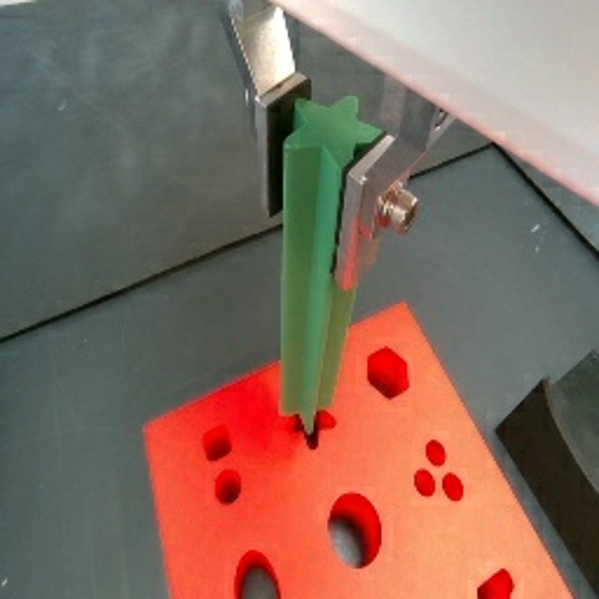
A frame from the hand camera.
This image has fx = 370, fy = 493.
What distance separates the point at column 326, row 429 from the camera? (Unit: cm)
28.4 cm
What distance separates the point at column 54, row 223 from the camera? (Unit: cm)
34.6 cm
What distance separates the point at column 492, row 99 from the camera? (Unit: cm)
6.6 cm
